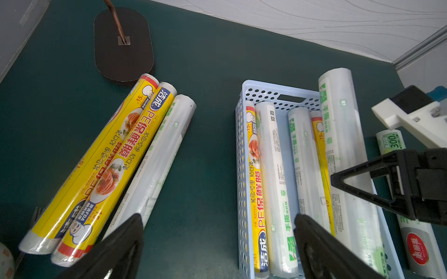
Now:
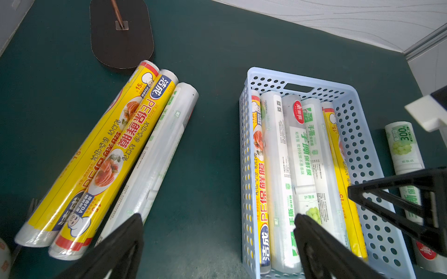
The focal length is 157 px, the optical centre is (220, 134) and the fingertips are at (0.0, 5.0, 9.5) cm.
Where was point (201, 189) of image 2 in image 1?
[198, 196]
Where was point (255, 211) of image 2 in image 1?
[250, 218]
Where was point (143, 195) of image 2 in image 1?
[142, 203]
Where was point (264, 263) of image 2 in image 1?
[263, 268]
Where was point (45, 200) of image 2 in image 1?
[49, 208]
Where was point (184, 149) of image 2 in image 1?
[182, 158]
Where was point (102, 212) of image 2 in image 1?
[103, 220]
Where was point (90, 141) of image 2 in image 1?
[92, 151]
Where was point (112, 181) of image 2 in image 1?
[113, 190]
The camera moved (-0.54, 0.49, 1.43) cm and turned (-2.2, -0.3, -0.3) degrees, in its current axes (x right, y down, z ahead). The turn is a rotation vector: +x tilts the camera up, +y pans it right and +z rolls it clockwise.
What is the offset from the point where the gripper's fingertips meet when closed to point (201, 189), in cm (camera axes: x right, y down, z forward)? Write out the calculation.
Same point in image 1: (198, 196)
Lens distortion: small
With the camera's turn undone = (198, 196) rotated by (2.2, 0.3, 0.3) degrees = (199, 189)
Parallax in x = 199 − 201 = -2 px, too small to triangulate
Depth by eye ≈ 29.1 cm
Right of the camera ≈ -3.7 cm
Down from the camera ≈ 9.4 cm
From the fingertips = (right, down, depth) − fingertips = (-3.7, 9.4, 29.1) − (0.0, 5.0, 9.5) = (-3.7, 4.4, 19.6) cm
Is that point where the fingertips would close? no
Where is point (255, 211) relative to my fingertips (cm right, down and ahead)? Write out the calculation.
Same point in image 1: (250, 218)
Lens distortion: small
With the camera's turn undone = (250, 218) rotated by (2.2, 0.3, 0.3) degrees = (250, 211)
Parallax in x = 250 − 255 = -5 px, too small to triangulate
Depth by eye ≈ 22.0 cm
Right of the camera ≈ 4.9 cm
Down from the camera ≈ 10.1 cm
From the fingertips = (right, down, depth) − fingertips = (4.9, 10.1, 22.0) − (0.0, 5.0, 9.5) = (4.9, 5.1, 12.5) cm
Is that point where the fingertips would close? no
